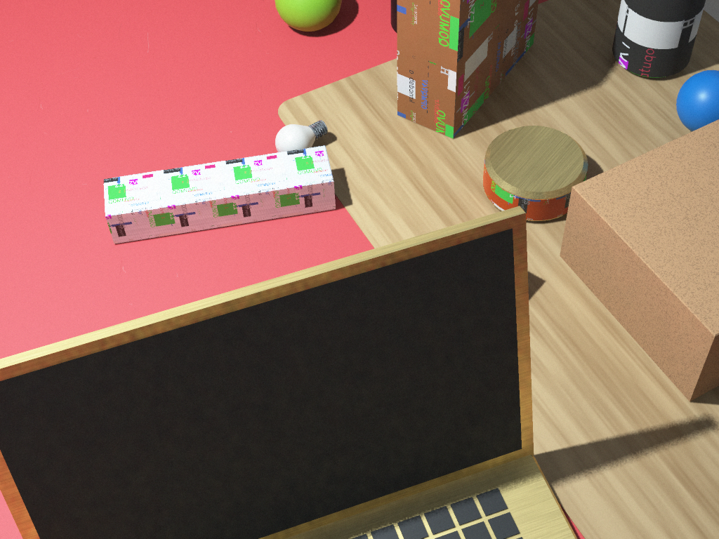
| nearer item, the box located at (218, 194) vs the spot at (91, 508) | spot at (91, 508) |
| the spot at (675, 208) camera depth (mm) | 799 |
| the bulb located at (299, 136) / the box located at (218, 194) distance (mm) | 96 |
| the bulb located at (299, 136) observed depth (mm) | 935 |
